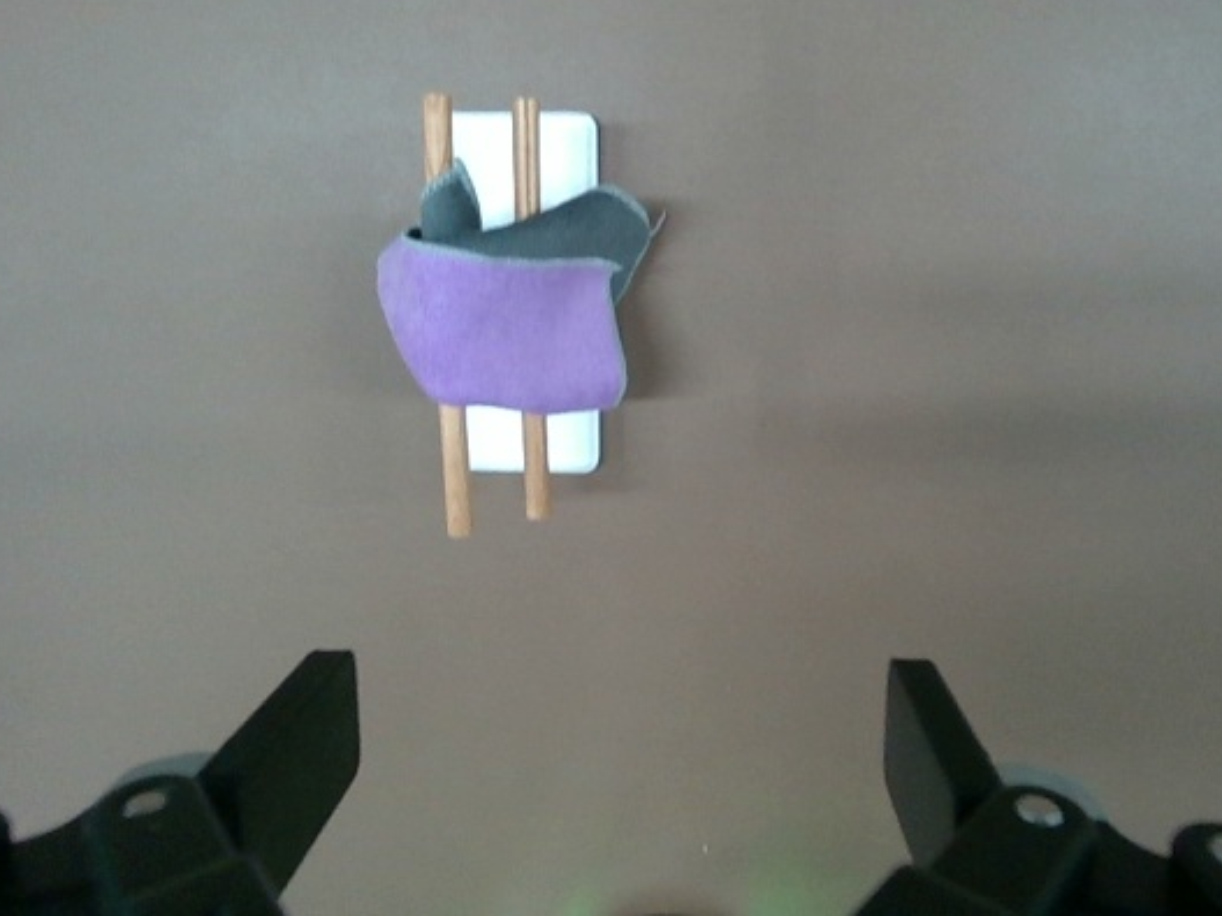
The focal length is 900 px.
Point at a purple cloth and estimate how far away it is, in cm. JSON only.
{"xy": [518, 335], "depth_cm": 48.8}
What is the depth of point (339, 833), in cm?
69.4
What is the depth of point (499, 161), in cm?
58.4
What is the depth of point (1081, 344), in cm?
59.7
